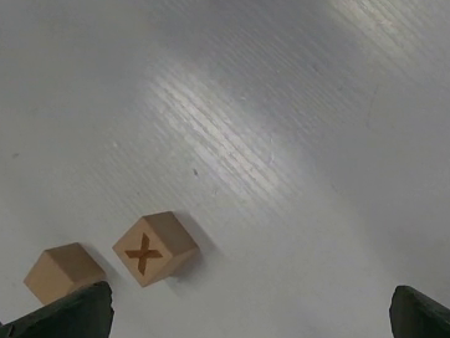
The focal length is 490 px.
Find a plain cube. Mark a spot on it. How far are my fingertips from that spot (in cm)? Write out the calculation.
Where the fingertips would meet: pixel (249, 295), depth ≈ 14.9 cm
Plain cube: pixel (65, 272), depth ≈ 29.8 cm
Ahead = object depth − fingertip depth = 29.8 − 14.9 = 14.9 cm
Right of the fingertips ≈ -11.8 cm
Down from the fingertips ≈ 0.5 cm
Straight-line distance = √(ahead² + right² + down²) = √(14.9² + (-11.8)² + 0.5²) = 19.0 cm
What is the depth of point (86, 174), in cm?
31.5
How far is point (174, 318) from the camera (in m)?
0.309
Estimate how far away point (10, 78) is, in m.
0.324
